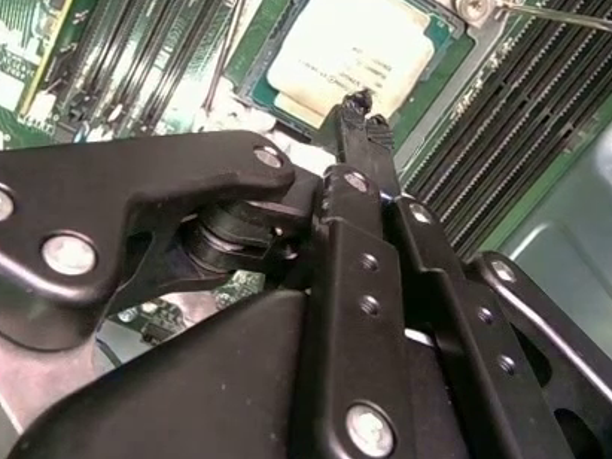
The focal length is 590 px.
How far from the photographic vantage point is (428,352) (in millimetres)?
93

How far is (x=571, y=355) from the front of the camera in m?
0.108

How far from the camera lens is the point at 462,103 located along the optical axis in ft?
0.642

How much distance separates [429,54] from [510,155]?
0.050 meters

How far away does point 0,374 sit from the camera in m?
0.064

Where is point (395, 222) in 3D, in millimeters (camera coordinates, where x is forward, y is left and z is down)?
(124, -19, -2)

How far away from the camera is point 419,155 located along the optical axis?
8.09 inches

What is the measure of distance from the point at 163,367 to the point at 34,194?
0.092 ft

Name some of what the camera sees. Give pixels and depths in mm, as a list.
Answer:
- cpu (349,51): 179 mm

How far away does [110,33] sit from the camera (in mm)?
180

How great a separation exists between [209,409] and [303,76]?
0.448ft

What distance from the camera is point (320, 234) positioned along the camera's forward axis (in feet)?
0.332

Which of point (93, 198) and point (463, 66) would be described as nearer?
point (93, 198)

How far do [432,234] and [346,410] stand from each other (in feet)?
0.207

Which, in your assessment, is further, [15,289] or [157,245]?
[157,245]

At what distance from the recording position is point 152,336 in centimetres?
24.8

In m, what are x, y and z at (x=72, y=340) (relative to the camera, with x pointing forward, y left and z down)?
(0.070, 0.027, 0.013)

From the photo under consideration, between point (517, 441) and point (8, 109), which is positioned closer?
point (517, 441)
